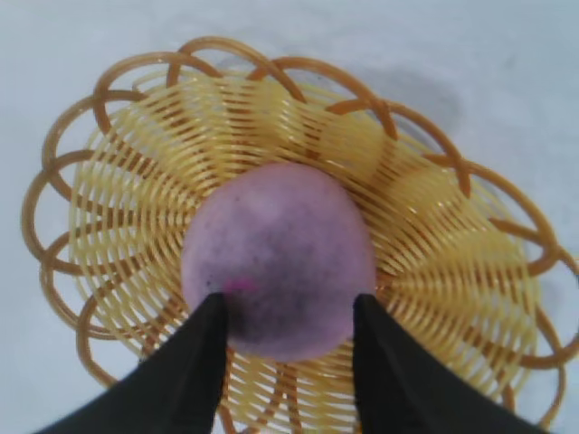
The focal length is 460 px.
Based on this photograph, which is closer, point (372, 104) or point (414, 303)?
point (372, 104)

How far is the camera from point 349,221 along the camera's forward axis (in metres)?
0.133

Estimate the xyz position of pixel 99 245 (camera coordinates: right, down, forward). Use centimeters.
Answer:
(-6.5, 1.3, 15.7)

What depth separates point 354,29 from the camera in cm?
16.2

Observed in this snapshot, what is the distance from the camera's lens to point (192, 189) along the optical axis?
0.164m

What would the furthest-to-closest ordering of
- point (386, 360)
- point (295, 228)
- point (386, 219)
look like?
point (386, 219) → point (295, 228) → point (386, 360)

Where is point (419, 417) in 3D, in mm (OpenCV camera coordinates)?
(19, 32, 70)

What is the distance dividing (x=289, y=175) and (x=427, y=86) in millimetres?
64

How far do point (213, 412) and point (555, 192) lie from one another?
133mm

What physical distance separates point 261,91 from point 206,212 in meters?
0.039

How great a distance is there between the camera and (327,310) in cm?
12.4

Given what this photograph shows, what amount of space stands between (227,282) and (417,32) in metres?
0.106

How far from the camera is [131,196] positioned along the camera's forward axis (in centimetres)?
16.0

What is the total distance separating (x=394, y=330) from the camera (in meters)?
0.100

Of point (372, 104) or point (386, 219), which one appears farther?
point (386, 219)

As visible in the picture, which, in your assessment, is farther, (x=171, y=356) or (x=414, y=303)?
(x=414, y=303)

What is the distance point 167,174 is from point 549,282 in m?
0.140

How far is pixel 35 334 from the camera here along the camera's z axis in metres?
0.195

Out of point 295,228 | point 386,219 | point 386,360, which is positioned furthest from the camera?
point 386,219

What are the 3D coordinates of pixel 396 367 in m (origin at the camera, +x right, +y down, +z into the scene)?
(0.019, 0.030, 0.086)

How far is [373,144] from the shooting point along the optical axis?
13.7 cm

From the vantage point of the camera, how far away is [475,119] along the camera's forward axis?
16.1 cm

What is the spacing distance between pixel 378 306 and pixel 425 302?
51mm
